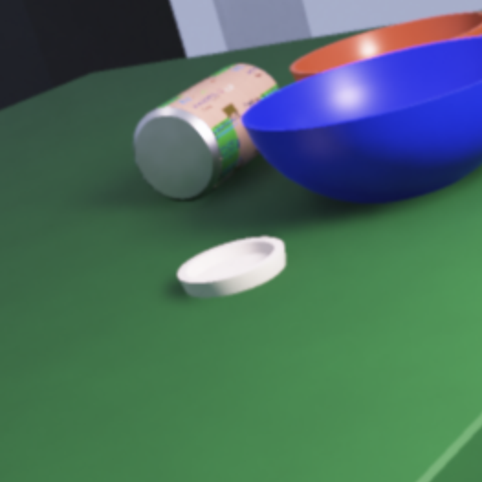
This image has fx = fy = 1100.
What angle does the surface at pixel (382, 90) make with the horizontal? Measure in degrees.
65
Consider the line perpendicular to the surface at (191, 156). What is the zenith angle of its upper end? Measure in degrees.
90
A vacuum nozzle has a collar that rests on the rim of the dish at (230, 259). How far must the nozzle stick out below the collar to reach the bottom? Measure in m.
0.007
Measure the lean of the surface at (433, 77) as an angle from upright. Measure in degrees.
24
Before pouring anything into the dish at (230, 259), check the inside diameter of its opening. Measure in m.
0.048
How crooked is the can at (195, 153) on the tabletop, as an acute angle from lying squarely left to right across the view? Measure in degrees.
64
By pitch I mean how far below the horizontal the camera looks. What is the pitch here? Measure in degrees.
17
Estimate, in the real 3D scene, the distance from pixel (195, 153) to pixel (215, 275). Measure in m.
0.171
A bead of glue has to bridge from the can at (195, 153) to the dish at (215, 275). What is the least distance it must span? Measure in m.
0.137
